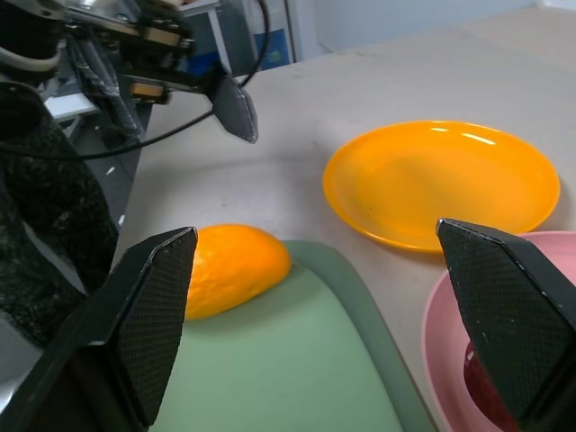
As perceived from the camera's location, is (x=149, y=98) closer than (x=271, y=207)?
Yes

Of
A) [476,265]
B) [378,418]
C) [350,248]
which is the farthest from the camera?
[350,248]

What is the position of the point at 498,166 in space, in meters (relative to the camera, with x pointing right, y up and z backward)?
(0.206, 0.047, -0.337)

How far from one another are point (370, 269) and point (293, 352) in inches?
3.44

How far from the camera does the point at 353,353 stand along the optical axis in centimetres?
21.9

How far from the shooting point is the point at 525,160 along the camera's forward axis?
32.1 cm

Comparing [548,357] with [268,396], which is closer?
[548,357]

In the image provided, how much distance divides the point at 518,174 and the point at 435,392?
0.766 feet

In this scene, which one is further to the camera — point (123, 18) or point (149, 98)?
point (149, 98)

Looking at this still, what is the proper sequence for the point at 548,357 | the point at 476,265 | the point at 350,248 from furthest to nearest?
1. the point at 350,248
2. the point at 476,265
3. the point at 548,357

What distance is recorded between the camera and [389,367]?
0.209 meters

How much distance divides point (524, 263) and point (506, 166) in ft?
1.030

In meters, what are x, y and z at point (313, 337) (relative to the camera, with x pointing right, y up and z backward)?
(0.020, -0.080, -0.233)

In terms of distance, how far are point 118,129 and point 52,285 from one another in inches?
26.49

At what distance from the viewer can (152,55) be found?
0.230m

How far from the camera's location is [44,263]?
698mm

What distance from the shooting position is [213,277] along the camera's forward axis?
9.06 inches

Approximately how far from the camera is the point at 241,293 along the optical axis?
9.44 inches

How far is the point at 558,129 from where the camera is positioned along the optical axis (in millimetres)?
377

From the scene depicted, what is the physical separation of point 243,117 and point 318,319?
14.4cm

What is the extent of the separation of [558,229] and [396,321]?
0.150 m

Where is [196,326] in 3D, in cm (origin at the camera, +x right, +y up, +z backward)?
(-6.2, -7.9, -25.2)

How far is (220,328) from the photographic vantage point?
24.8 cm
